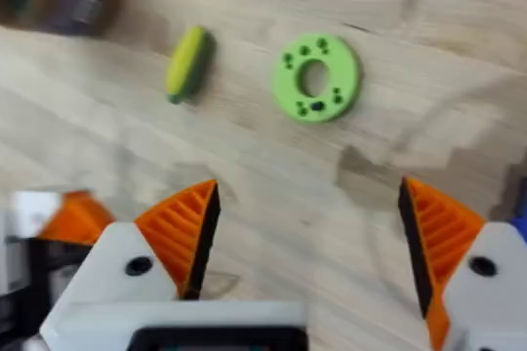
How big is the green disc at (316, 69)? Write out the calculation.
Physical size ≈ 8.5 cm
Endpoints: (316, 34), (316, 122)
Apparent size = 122 - 34 = 88 px
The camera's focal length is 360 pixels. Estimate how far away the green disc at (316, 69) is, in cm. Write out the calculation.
Distance = focal length * physical size / apparent size = 360 * 8.5 / 88 = 34.8 cm
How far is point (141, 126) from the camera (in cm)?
47.6
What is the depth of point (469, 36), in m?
0.314
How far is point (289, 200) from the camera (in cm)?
40.5
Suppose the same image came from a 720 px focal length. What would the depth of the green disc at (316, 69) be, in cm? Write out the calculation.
Distance = focal length * physical size / apparent size = 720 * 8.5 / 88 = 69.5 cm
